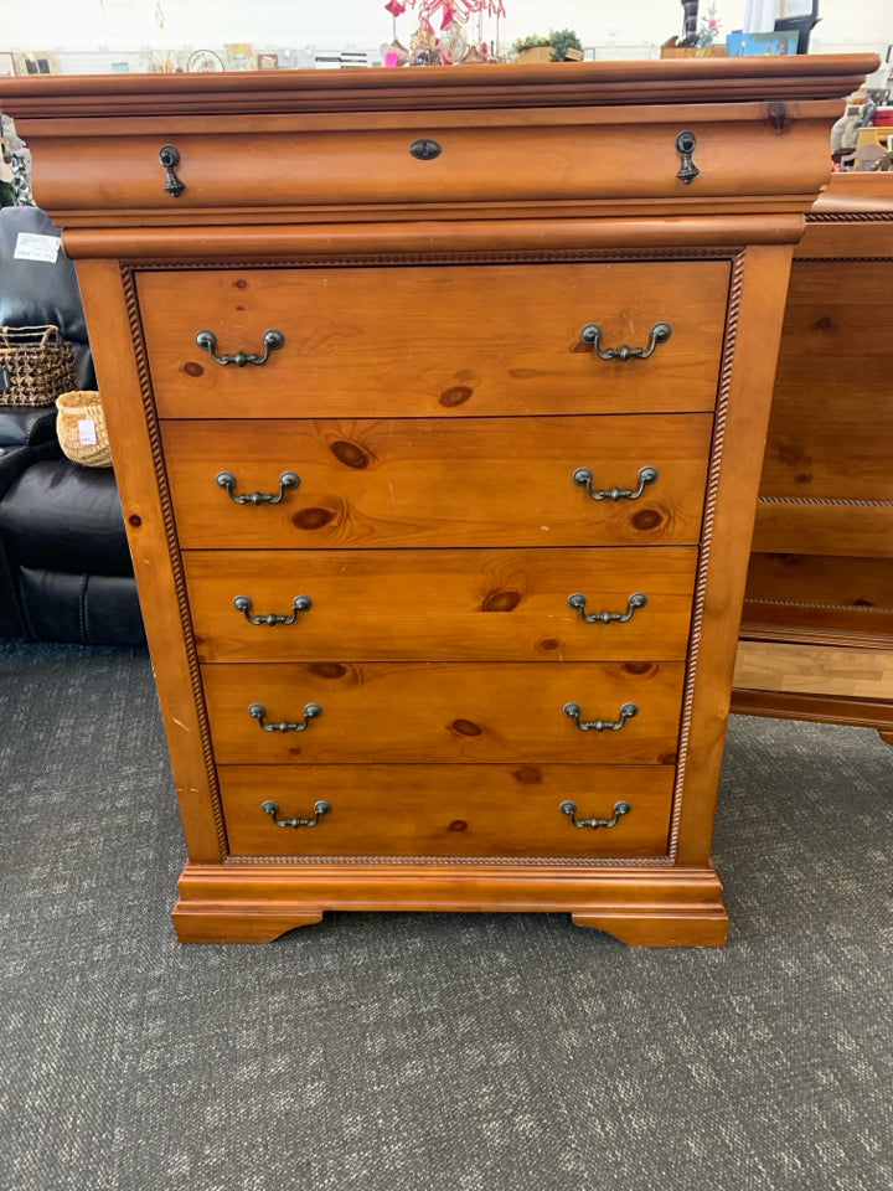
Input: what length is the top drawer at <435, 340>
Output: 0.77 meters
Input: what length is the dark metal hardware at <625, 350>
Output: 0.11 meters
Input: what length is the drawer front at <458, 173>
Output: 0.98 meters
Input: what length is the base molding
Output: 0.89 meters
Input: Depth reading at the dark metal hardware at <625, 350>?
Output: 1.49 meters
